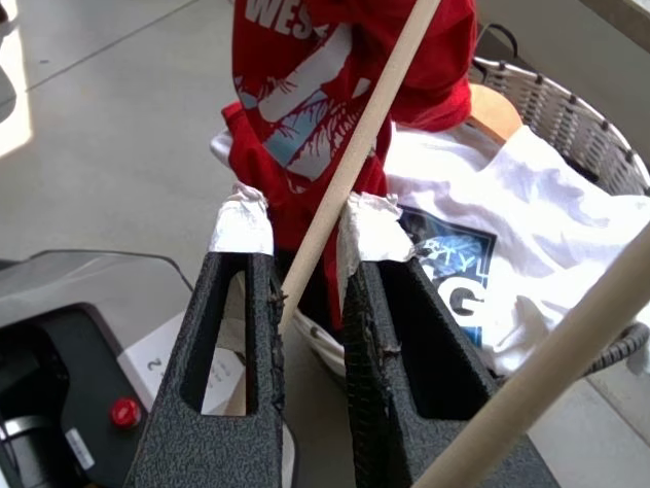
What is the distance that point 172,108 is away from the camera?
1.118 meters

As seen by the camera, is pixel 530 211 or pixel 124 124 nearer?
pixel 530 211

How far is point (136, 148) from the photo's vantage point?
3.549 ft

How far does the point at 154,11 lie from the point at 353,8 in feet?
3.079

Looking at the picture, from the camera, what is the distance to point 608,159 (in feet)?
2.189

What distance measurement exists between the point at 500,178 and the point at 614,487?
0.459 m

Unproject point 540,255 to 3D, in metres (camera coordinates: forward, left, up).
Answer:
(0.582, -0.178, -0.010)

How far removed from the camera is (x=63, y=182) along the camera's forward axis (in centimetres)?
105.5

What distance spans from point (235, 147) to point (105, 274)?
0.661 feet

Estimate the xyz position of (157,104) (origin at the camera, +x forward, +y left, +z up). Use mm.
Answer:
(1121, 286, 239)

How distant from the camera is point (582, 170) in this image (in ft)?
2.310

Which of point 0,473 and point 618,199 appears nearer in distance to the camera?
point 0,473

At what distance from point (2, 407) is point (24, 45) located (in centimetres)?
77.6

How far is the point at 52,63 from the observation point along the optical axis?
1172 millimetres

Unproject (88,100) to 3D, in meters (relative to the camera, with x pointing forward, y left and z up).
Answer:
(1.130, 0.411, 0.251)

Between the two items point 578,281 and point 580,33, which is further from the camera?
point 580,33

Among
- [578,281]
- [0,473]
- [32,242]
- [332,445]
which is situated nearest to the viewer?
[0,473]

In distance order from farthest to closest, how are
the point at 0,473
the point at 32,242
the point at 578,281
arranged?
the point at 32,242, the point at 578,281, the point at 0,473

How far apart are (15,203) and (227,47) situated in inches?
17.85

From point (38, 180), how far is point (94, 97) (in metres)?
0.182

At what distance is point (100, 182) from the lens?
1054 mm

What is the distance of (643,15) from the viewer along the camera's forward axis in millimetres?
821

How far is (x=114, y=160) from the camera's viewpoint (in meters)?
1.072
